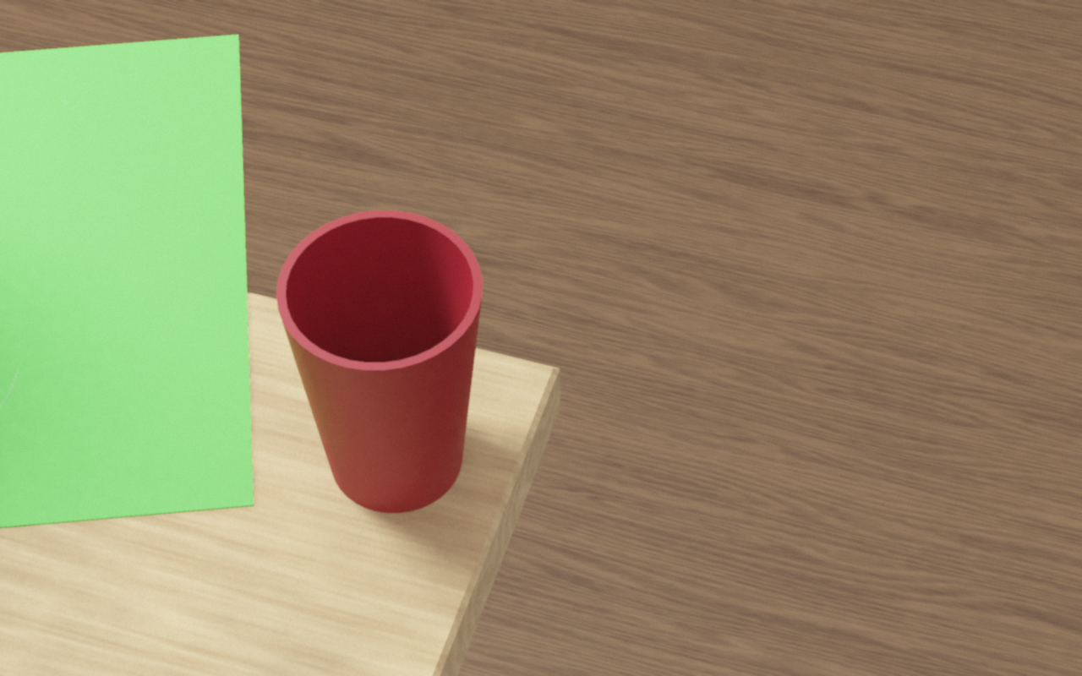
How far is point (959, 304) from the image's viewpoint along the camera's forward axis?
5.665 feet

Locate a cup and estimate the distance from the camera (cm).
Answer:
[385,316], 85.0 cm

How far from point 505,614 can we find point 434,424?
0.773 m

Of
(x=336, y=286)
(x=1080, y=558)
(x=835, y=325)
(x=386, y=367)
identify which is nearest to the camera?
(x=386, y=367)

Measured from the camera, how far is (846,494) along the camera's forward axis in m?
1.629

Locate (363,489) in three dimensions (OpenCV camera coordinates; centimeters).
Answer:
(-6.1, 5.2, 84.8)

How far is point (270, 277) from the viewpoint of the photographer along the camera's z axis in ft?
5.737

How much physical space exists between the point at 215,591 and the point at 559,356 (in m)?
0.875

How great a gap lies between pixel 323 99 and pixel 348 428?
3.502ft

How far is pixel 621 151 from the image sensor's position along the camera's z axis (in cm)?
181.9

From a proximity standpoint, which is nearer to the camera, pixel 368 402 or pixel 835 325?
pixel 368 402

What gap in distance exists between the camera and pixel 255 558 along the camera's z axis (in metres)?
0.848

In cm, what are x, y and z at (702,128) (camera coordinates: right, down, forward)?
(12.0, -15.6, 183.2)

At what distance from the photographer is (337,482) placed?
0.862m

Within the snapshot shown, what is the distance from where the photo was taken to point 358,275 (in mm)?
833

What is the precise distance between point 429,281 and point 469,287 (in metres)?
0.028

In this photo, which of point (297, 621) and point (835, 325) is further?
point (835, 325)

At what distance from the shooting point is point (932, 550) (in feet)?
5.253
